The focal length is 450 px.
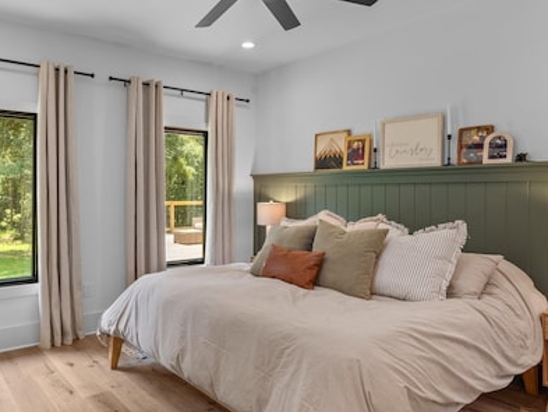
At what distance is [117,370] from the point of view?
315 centimetres

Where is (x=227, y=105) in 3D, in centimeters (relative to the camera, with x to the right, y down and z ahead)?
(-51, -109, 484)

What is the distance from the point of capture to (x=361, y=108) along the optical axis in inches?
165

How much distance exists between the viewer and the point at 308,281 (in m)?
3.01

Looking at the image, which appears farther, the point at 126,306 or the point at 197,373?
the point at 126,306

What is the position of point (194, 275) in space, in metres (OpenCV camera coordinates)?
(-0.56, 0.48, 3.05)

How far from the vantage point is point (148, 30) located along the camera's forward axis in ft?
12.3

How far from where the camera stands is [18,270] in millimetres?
3657

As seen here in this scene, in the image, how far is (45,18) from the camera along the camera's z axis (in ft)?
11.1

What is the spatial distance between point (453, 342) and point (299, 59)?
3.28 m

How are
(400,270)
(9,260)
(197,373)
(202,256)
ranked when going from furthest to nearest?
(202,256)
(9,260)
(400,270)
(197,373)

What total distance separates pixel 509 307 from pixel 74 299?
3233 millimetres

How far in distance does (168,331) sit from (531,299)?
2.22m

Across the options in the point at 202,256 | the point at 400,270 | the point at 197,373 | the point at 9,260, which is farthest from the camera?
the point at 202,256

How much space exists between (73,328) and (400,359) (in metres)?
2.89

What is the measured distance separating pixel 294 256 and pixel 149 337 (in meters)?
1.11

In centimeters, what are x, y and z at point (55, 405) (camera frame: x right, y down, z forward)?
(-133, 121, 259)

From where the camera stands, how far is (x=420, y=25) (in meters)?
3.78

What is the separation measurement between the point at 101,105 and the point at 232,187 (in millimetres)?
1641

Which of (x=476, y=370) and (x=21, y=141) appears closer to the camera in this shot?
(x=476, y=370)

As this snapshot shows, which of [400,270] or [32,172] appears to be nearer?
[400,270]

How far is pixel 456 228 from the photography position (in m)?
3.11

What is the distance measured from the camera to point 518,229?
3260mm
